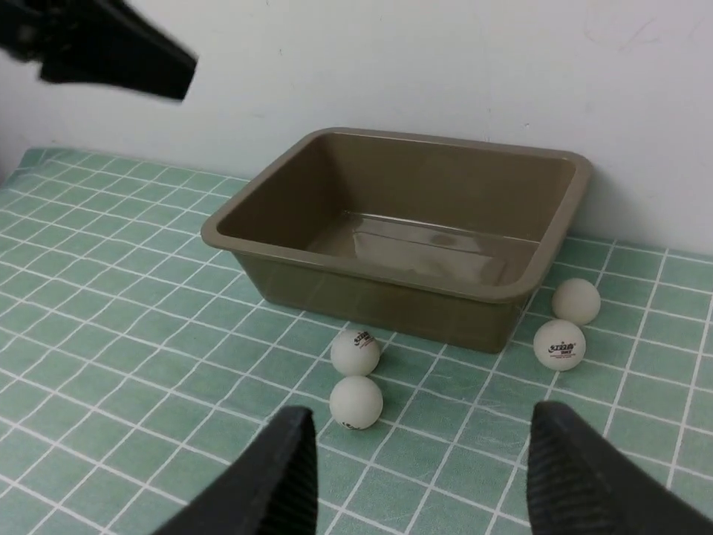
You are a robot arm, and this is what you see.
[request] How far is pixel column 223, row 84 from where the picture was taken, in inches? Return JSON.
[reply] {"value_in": 31.3}
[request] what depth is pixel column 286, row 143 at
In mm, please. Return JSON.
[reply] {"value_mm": 800}
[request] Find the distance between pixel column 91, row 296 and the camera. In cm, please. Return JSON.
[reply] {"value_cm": 71.6}
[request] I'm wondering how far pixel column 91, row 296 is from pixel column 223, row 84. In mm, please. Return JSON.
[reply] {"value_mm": 281}
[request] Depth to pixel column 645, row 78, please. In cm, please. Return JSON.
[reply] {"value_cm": 54.7}
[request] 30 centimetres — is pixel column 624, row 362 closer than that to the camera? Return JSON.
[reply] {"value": false}
